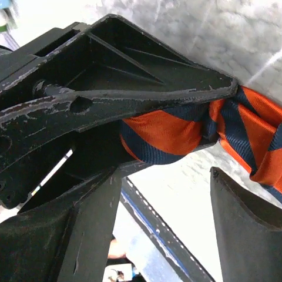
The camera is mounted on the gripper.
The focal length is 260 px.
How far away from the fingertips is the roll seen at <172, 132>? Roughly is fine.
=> 1 inch
